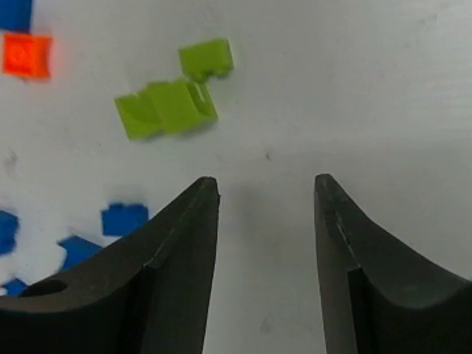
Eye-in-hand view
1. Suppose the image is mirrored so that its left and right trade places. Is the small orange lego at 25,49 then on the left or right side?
Right
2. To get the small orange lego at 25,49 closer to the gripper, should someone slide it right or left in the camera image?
Right
